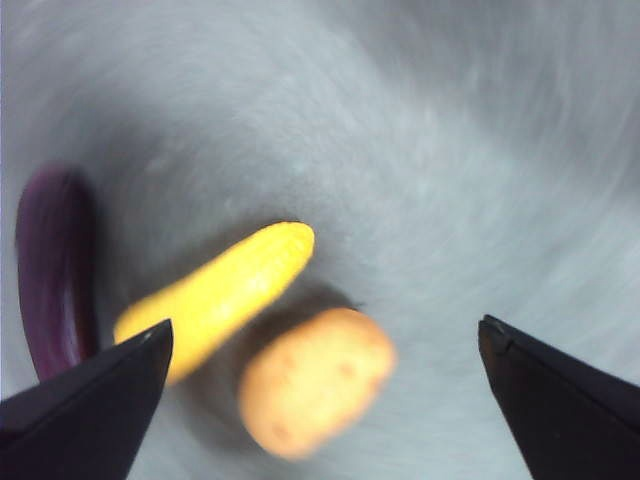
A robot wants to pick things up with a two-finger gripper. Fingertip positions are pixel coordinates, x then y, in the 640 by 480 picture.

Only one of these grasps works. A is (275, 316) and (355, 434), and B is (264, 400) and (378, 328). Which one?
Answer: A

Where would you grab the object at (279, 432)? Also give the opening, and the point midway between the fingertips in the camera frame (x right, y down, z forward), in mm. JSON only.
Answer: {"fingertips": [[277, 318], [352, 433]], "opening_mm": 80, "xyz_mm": [-8, 80, 270]}

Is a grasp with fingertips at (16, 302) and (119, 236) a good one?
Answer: Yes

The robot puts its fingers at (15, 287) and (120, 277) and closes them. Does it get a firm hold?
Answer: Yes

